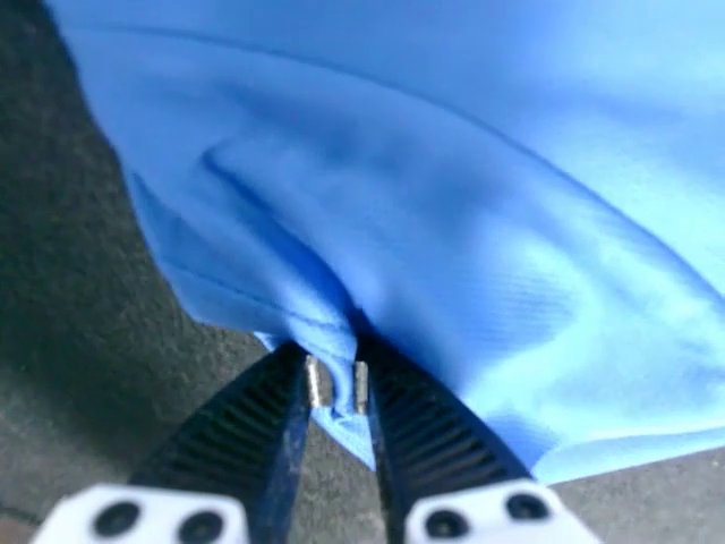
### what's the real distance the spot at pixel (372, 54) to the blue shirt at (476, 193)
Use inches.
1.2

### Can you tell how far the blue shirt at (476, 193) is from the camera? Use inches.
3.8

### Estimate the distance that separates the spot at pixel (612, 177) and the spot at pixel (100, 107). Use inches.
3.6

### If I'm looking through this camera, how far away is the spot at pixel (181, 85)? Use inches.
3.5

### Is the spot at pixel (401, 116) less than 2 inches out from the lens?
No

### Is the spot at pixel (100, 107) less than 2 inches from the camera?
No

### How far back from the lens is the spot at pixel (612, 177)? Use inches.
3.6

